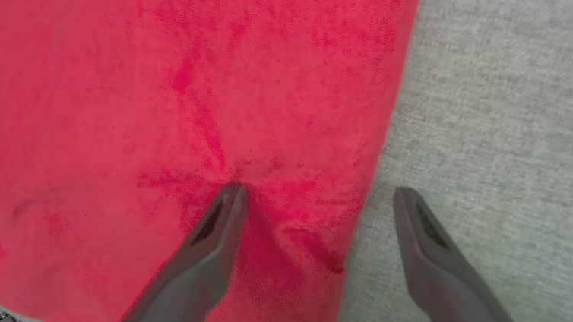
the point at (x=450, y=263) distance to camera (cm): 7.7
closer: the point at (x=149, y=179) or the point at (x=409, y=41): point at (x=409, y=41)
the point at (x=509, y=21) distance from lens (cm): 9.6
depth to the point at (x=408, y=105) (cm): 10.6
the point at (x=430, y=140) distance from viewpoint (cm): 10.5
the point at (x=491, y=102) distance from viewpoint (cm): 9.9
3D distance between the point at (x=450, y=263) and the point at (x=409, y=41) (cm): 6.2
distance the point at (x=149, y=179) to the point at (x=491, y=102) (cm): 10.6
